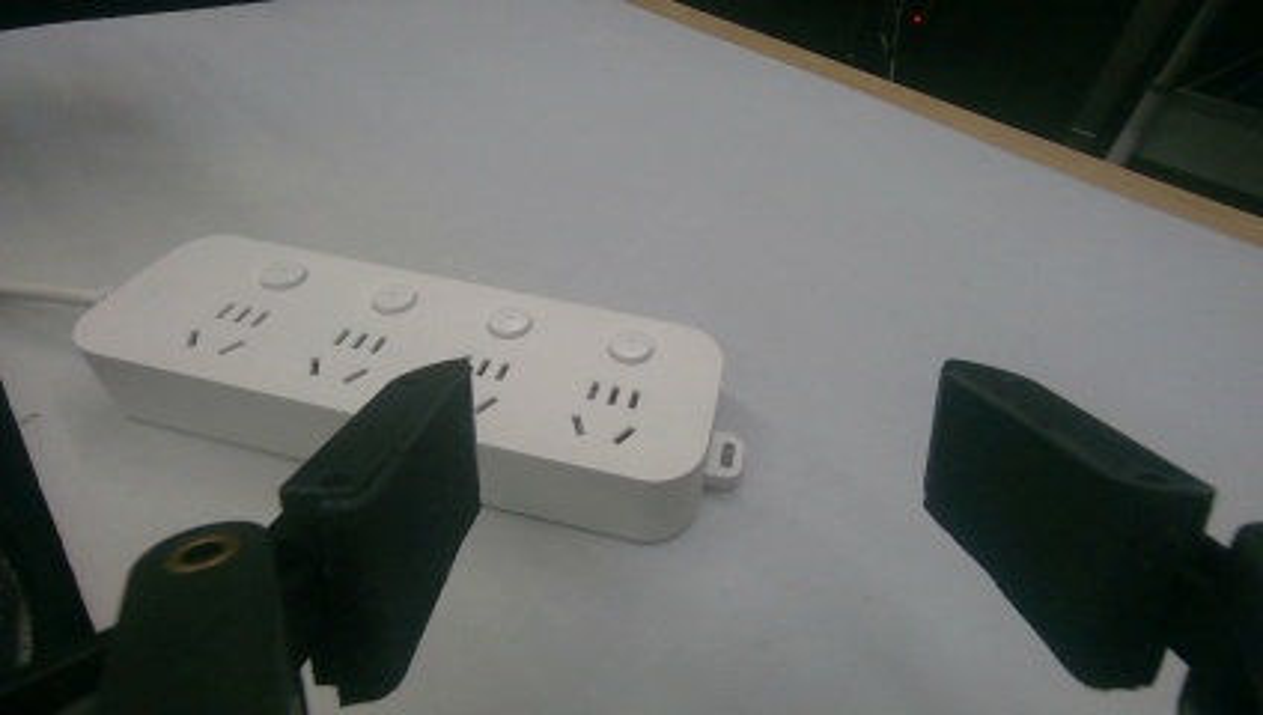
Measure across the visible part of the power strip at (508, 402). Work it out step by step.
Actual size ≈ 21.8 cm
Endpoints: (84, 318), (744, 450)
Size in pixels = √((744 - 84)² + (450 - 318)²) = 673 px
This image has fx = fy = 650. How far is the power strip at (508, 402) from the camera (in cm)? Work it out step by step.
Depth = focal length × actual size / size in pixels = 650 × 21.8 / 673 = 21.1 cm
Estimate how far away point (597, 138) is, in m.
0.40
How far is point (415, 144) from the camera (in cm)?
37.5
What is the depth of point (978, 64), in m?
1.93
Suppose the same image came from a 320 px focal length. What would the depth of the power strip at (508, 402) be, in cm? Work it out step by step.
Depth = focal length × actual size / size in pixels = 320 × 21.8 / 673 = 10.4 cm
